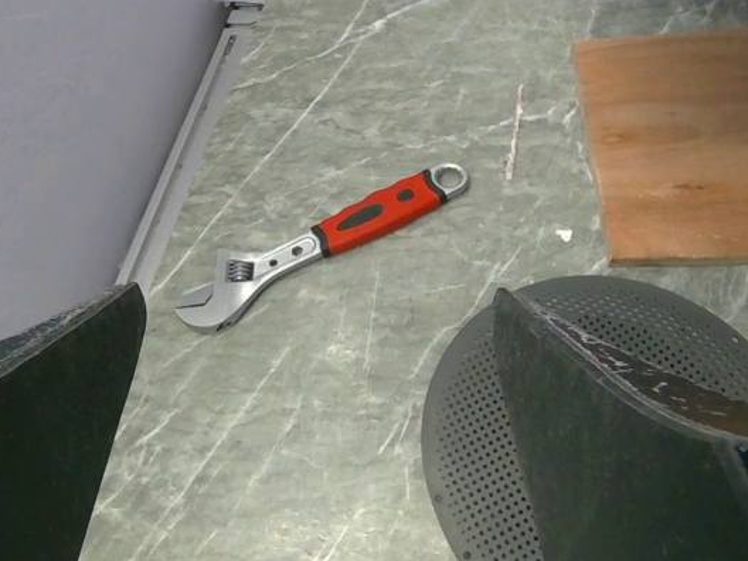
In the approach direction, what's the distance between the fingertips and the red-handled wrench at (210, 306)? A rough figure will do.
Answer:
17 centimetres
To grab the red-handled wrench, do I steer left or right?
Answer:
left
